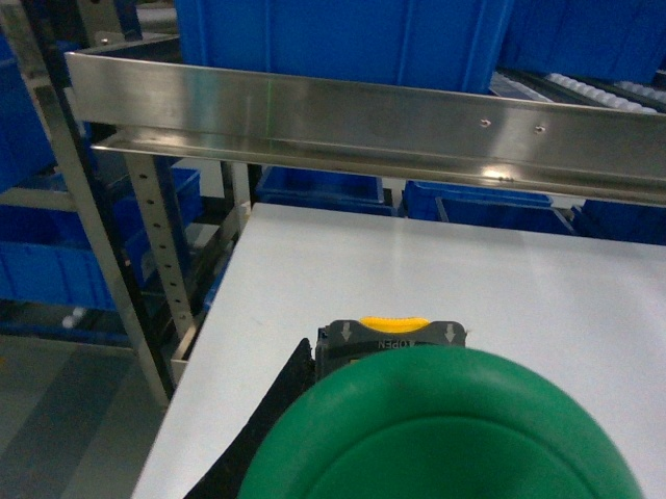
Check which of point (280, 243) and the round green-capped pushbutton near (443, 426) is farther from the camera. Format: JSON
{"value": "point (280, 243)"}
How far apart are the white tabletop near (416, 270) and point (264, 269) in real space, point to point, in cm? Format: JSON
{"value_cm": 17.1}
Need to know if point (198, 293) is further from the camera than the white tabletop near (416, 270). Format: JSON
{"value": true}
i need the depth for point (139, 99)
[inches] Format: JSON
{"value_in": 17.3}
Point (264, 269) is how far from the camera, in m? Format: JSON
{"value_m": 0.467}
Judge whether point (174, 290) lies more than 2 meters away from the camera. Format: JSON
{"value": false}
